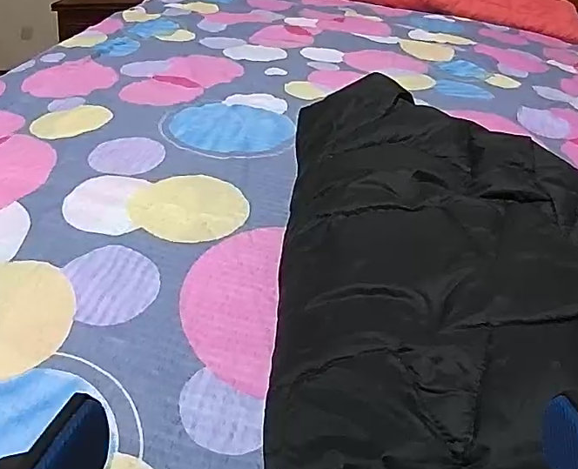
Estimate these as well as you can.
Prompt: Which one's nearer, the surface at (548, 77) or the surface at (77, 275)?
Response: the surface at (77, 275)

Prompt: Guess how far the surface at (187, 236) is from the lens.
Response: 41.3 cm

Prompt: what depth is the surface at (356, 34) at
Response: 102.2 cm

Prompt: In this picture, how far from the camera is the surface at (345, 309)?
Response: 24.6 cm

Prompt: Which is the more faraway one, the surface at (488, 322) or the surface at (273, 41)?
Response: the surface at (273, 41)

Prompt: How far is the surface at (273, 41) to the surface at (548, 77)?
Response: 52.1 cm

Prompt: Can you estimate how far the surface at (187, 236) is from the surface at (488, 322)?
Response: 25.6 cm

